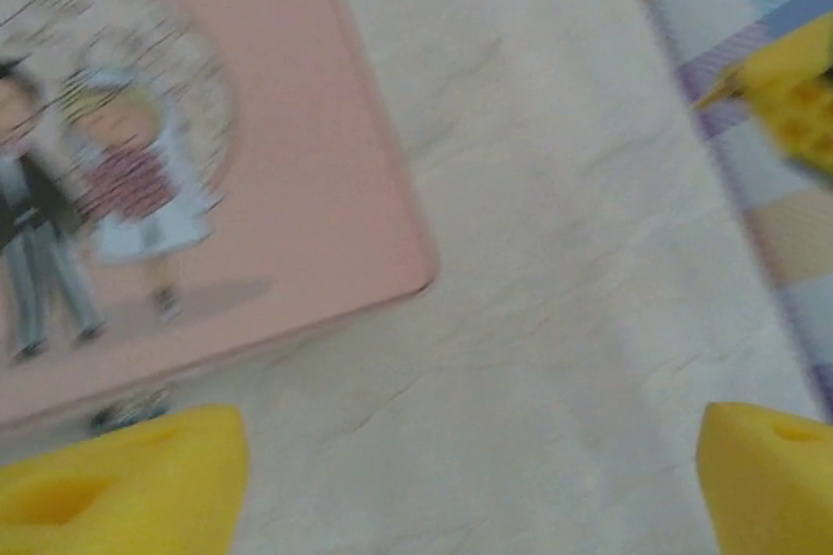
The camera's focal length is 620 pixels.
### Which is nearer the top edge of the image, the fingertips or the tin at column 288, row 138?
The tin at column 288, row 138.

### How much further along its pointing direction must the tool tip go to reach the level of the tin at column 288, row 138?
Around 6.5 inches.

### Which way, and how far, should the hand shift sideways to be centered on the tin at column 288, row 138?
Left by 2.8 inches.

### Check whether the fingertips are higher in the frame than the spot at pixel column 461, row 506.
Yes.

